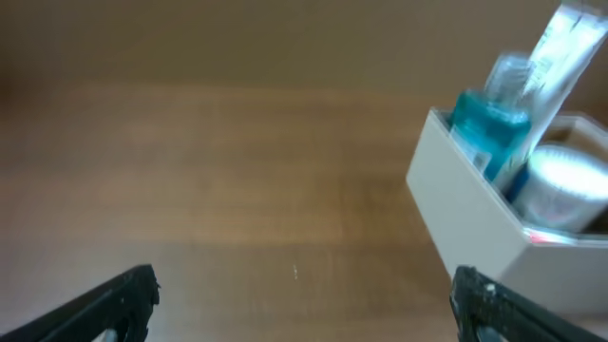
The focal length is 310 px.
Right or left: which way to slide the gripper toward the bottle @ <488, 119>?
right
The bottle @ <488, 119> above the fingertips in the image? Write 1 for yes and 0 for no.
1
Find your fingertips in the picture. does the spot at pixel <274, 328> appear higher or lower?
lower
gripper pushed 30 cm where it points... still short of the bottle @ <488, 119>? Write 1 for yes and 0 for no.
0
